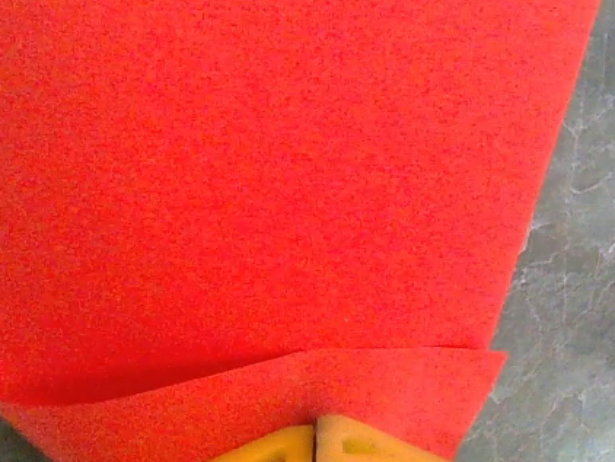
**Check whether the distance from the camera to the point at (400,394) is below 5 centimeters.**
Nope

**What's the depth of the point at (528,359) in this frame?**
Approximately 13.3 centimeters.

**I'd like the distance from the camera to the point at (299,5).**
The depth is 6.9 centimeters.

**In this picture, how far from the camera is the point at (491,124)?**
Approximately 9.7 centimeters.

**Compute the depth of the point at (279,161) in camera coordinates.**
7.4 centimeters, roughly.

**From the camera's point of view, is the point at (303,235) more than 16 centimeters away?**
Nope

